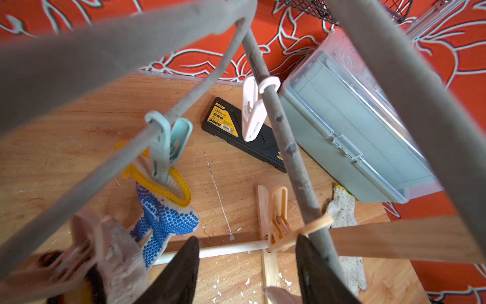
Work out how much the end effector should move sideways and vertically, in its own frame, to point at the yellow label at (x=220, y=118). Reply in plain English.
The in-plane displacement from the gripper axis to the yellow label at (x=220, y=118) amounts to 2.3 inches to the left and 1.4 inches down.
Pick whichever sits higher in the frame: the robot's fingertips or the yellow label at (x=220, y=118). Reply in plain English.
In the frame, the yellow label at (x=220, y=118) appears higher than the robot's fingertips.
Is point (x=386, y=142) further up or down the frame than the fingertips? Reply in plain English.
Point (x=386, y=142) is further up in the frame.
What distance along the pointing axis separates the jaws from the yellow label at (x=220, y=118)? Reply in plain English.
The yellow label at (x=220, y=118) is 12.6 inches ahead.
